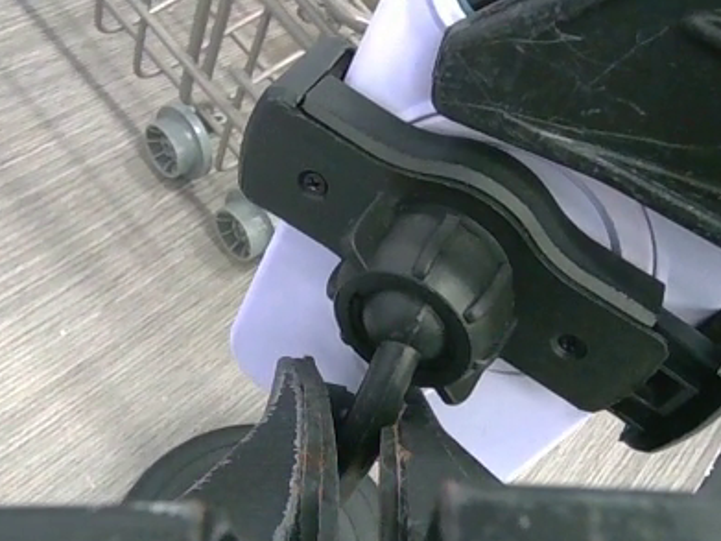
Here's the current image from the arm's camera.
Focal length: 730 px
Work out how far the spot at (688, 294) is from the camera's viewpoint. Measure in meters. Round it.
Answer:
Around 0.13 meters.
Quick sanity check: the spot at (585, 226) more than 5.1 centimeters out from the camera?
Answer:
Yes.
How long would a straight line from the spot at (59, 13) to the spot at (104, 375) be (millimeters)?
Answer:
Around 199 millimeters.
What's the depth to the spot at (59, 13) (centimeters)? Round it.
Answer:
Around 38 centimeters.
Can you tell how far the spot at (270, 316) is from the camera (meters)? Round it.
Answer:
Around 0.17 meters.
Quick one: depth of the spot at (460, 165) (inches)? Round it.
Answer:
Around 5 inches.
